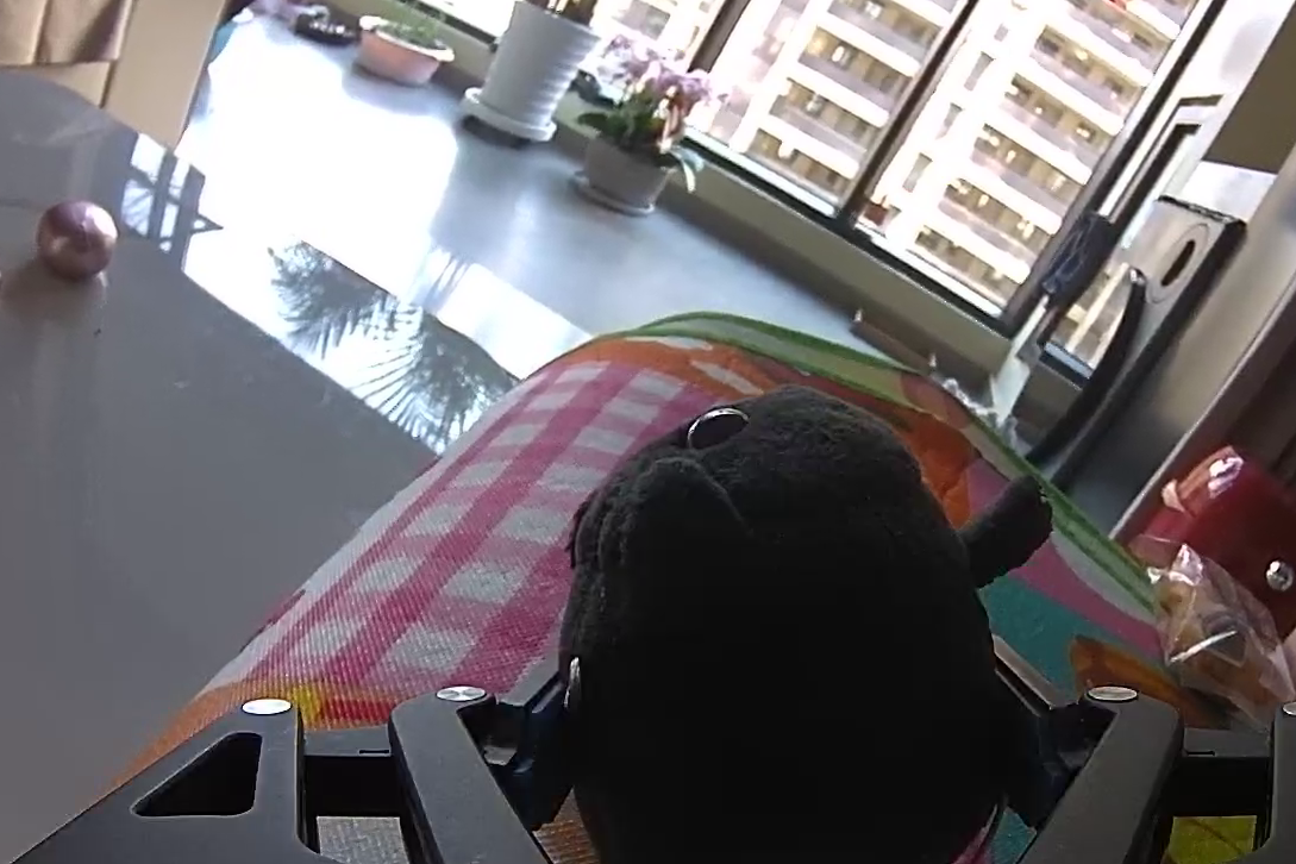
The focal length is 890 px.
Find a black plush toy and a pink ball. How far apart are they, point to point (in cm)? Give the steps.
Black plush toy: pixel (769, 630), depth ≈ 10.3 cm
Pink ball: pixel (79, 240), depth ≈ 36.6 cm
Offset across the image ≈ 40.3 cm
Depth offset = 36.6 - 10.3 = 26.3 cm
Distance = sqrt(offset across the image^2 + depth offset^2) = sqrt(40.3^2 + 26.3^2) = 48.1 cm
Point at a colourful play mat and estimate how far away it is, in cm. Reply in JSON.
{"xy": [543, 508], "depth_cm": 24.0}
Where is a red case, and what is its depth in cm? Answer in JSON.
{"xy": [1281, 538], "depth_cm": 83.4}
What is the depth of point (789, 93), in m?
2.875
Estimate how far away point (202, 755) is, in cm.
7.5
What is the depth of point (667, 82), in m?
2.516
